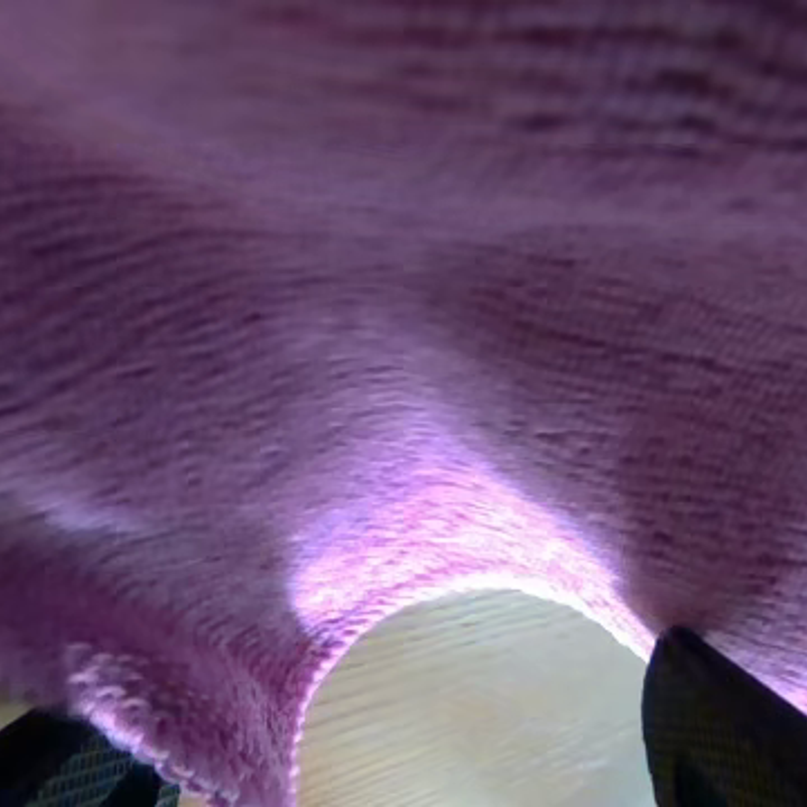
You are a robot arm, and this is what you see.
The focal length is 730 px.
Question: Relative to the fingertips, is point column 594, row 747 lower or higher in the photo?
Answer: Lower.

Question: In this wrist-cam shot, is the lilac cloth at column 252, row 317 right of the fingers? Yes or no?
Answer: No.

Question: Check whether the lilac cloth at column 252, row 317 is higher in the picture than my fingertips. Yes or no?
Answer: Yes.

